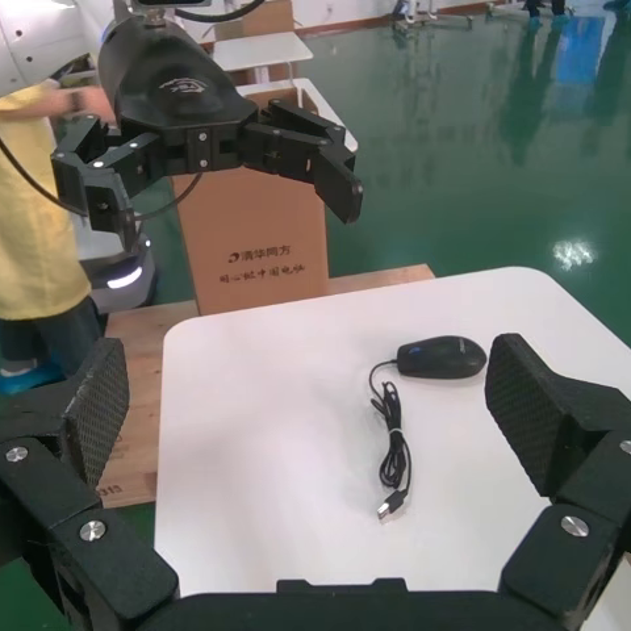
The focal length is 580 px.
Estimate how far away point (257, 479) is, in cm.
61.0
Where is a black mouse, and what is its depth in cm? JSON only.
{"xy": [443, 358], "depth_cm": 71.5}
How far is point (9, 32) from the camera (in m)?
0.643
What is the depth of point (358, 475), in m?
0.603
